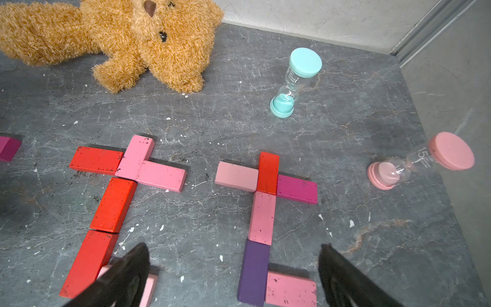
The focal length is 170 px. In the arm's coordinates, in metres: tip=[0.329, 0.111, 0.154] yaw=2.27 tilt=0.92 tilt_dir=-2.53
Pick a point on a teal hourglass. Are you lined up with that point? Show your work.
Teal hourglass: at (292, 79)
Spot straight below the gripper: (224, 246)
Offset right in the picture ≈ 0.085 m
Offset up in the picture ≈ 0.200 m
Picture right, in the arm's axes = (cos(yaw), sin(yaw)) = (cos(2.27), sin(2.27)) = (-0.644, 0.765)
Picture up, in the arm's axes = (-sin(yaw), cos(yaw)) = (-0.765, -0.644)
Move = offset right * picture right + offset up * picture up = 0.085 * (-0.644, 0.765) + 0.200 * (-0.765, -0.644) = (-0.208, -0.064) m
Goal = tip + move = (0.329, 0.111) + (-0.208, -0.064) = (0.121, 0.047) m
Distance to move = sqrt((-0.208)^2 + (-0.064)^2) = 0.218 m
Lined up (within 0.02 m)? 0.218 >= 0.02, so no
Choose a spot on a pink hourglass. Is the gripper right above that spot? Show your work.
Pink hourglass: at (413, 162)
Spot straight below the gripper: (224, 246)
Offset right in the picture ≈ 0.240 m
Offset up in the picture ≈ 0.095 m
Picture right, in the arm's axes = (cos(yaw), sin(yaw)) = (cos(2.27), sin(2.27)) = (-0.644, 0.765)
Picture up, in the arm's axes = (-sin(yaw), cos(yaw)) = (-0.765, -0.644)
Move = offset right * picture right + offset up * picture up = 0.240 * (-0.644, 0.765) + 0.095 * (-0.765, -0.644) = (-0.227, 0.122) m
Goal = tip + move = (0.329, 0.111) + (-0.227, 0.122) = (0.102, 0.233) m
Distance to move = sqrt((-0.227)^2 + 0.122^2) = 0.258 m
Lined up (within 0.02 m)? 0.258 >= 0.02, so no
